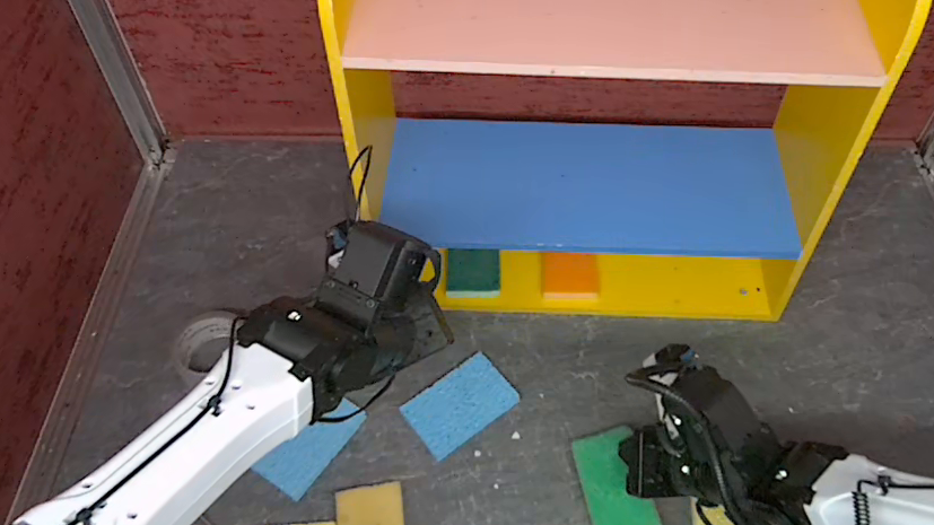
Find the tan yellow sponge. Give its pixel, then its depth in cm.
(371, 522), 85.8 cm
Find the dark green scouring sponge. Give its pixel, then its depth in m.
(473, 273), 1.056 m
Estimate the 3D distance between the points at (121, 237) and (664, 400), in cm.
84.8
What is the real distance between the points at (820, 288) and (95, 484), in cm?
89.5
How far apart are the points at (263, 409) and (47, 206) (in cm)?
63.6
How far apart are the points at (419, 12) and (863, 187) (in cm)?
74.8
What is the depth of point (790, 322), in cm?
103.4
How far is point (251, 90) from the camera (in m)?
1.204
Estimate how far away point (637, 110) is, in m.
1.224
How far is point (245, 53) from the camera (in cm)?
115.0
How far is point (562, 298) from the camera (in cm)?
104.8
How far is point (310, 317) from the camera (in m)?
0.589
